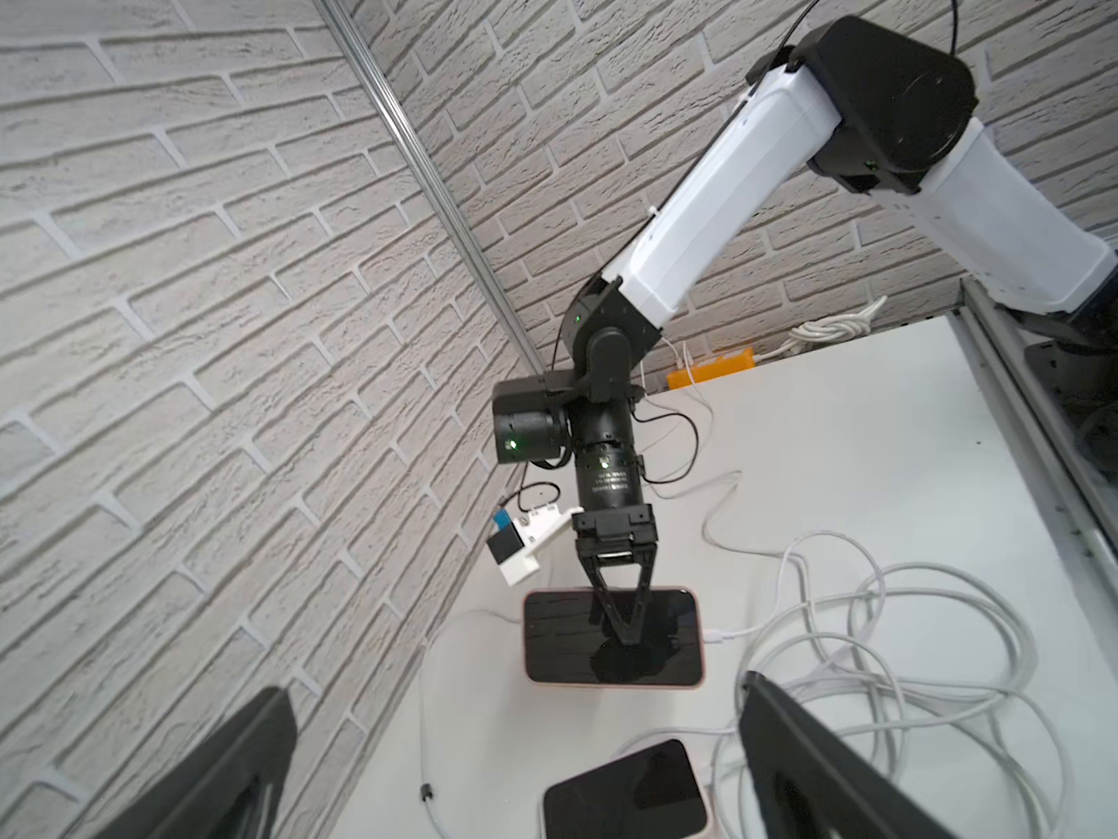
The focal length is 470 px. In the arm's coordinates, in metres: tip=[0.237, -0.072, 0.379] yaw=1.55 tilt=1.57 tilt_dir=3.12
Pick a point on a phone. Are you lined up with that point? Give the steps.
Phone: pixel (572, 648)
Going straight down, the gripper lands: below the image
Error right in the image ≈ -0.096 m
Error up in the image ≈ 0.221 m
Image right, in the arm's axes = (cos(yaw), sin(yaw)) = (cos(1.55), sin(1.55)) = (0.021, 1.000)
Image up, in the arm's axes = (-sin(yaw), cos(yaw)) = (-1.000, 0.021)
Move = error right · image right + error up · image up = -0.096 · (0.021, 1.000) + 0.221 · (-1.000, 0.021) = (-0.223, -0.091) m
New position = tip + move = (0.237, -0.072) + (-0.223, -0.091) = (0.014, -0.163) m
Length of the move = √((-0.223)² + (-0.091)²) = 0.241 m
Lined up (within 0.02 m)? 0.241 ≥ 0.02, so no
